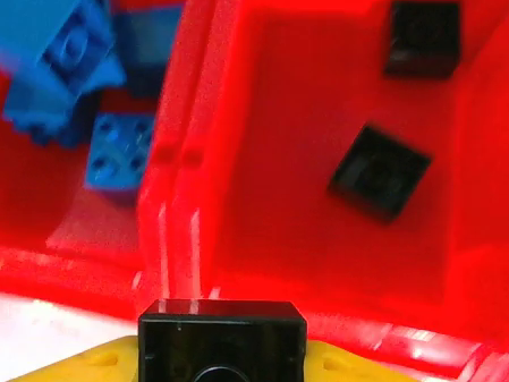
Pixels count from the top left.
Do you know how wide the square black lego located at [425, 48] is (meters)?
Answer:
0.031 m.
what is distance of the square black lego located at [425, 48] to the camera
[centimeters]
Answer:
20.1 cm.
